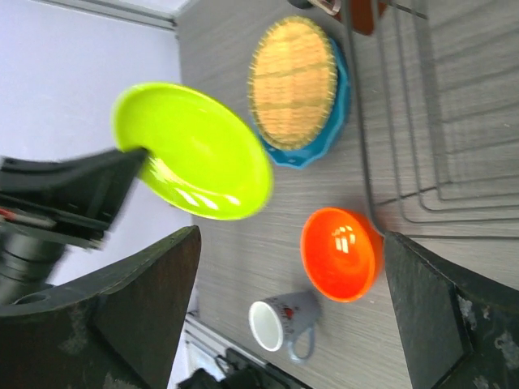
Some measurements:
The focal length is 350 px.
Q: Grasp planning: width of the lime-green plate at x=207, y=170?
A: 15 centimeters B: 7 centimeters
A: A
Q: hey which is further back, the lime-green plate at x=207, y=170 or the round woven-look yellow-rimmed plate at x=293, y=70
A: the round woven-look yellow-rimmed plate B: the lime-green plate
A: A
Q: Please report the distance between the lens and the orange bowl.
A: 411 centimeters B: 196 centimeters C: 45 centimeters D: 93 centimeters
A: C
